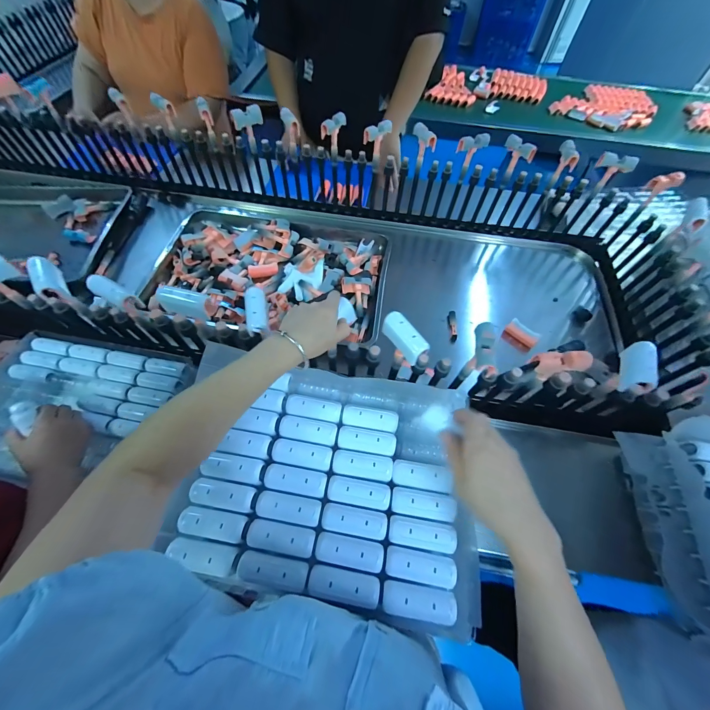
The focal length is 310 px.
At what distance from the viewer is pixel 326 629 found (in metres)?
0.245

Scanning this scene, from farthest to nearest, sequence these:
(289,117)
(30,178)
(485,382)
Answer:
(30,178) > (289,117) > (485,382)

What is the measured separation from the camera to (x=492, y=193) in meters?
0.846

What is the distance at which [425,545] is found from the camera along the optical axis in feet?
1.137

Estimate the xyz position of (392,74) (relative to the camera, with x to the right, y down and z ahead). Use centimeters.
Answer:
(11.4, -85.5, 94.1)

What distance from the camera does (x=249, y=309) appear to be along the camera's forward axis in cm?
45.3

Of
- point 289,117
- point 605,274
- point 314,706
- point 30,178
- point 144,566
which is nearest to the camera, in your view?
point 314,706

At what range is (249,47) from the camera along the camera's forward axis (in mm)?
1975

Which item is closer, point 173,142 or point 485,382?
point 485,382

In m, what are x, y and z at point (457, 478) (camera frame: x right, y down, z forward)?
(0.102, 0.123, 0.308)

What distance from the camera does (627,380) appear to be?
1.461 feet

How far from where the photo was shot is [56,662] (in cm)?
15.9

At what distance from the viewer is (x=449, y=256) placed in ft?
3.437

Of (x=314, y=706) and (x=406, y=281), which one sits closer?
(x=314, y=706)

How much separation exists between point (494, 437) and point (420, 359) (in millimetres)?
203

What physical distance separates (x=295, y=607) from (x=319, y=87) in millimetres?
1312

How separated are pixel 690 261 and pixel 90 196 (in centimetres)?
166.4

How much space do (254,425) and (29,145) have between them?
1.234 meters

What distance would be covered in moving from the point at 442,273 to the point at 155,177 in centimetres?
99.0

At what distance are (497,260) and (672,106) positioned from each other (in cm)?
181.7

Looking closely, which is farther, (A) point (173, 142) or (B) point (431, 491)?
(A) point (173, 142)

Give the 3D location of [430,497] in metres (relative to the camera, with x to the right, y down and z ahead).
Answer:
(0.090, 0.169, 0.364)

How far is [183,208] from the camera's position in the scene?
3.332 ft
